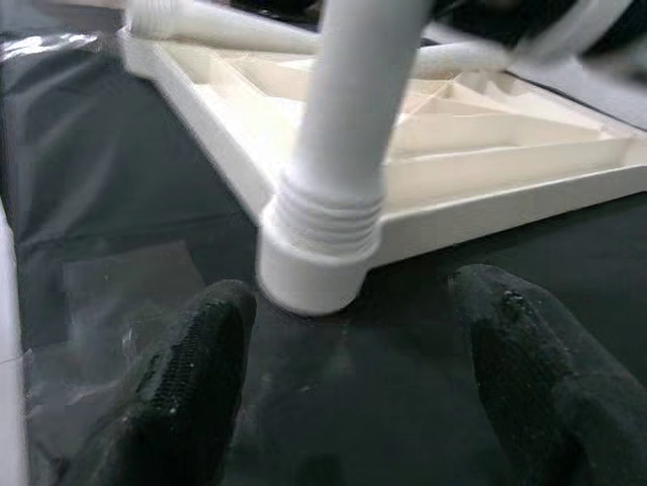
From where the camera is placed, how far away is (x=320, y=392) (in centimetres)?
16.9

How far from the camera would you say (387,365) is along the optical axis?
0.606 ft

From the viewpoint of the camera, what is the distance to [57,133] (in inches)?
10.97

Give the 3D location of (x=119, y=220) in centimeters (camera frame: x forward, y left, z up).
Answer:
(22.5, 11.4, 1.6)

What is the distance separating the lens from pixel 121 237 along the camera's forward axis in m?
0.21

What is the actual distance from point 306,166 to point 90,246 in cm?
13.2

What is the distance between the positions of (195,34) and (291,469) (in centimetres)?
37.2

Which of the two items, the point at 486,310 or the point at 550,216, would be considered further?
the point at 550,216

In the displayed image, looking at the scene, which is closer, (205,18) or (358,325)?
(358,325)

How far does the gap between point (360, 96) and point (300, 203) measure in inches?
1.72

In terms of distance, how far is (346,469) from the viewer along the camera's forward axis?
0.485 ft

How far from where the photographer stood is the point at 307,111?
0.454ft

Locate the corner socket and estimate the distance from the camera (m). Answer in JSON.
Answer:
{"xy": [310, 270], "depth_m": 0.165}

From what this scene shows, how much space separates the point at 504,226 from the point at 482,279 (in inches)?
7.18

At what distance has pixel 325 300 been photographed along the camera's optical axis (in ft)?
0.59

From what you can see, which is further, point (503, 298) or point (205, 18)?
point (205, 18)

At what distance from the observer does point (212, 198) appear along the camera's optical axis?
0.823ft

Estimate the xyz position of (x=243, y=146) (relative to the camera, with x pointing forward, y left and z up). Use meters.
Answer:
(0.226, 0.046, 0.057)
